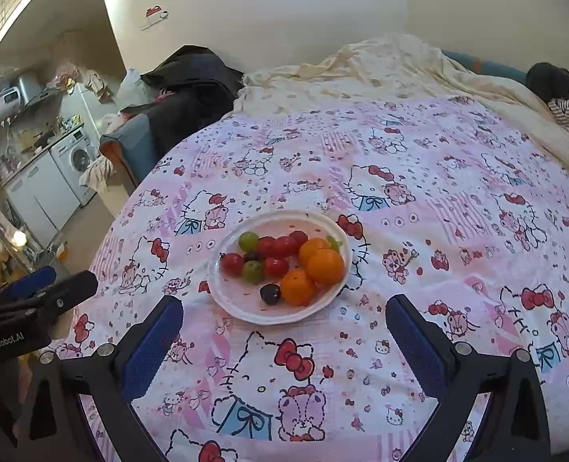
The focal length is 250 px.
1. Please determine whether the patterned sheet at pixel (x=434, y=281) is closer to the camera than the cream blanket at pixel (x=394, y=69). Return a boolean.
True
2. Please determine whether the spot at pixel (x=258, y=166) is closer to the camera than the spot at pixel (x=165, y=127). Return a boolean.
True
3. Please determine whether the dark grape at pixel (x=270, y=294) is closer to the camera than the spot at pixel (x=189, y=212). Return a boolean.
True
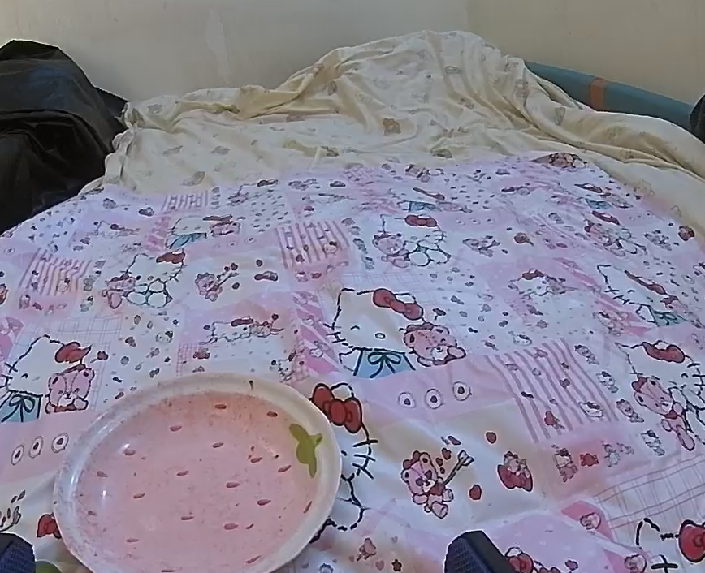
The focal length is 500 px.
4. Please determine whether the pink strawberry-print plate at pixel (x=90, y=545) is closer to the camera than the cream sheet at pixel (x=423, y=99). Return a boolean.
True
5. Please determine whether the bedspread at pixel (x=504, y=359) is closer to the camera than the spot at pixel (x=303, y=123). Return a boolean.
True
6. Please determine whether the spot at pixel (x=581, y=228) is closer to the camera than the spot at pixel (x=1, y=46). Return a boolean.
True
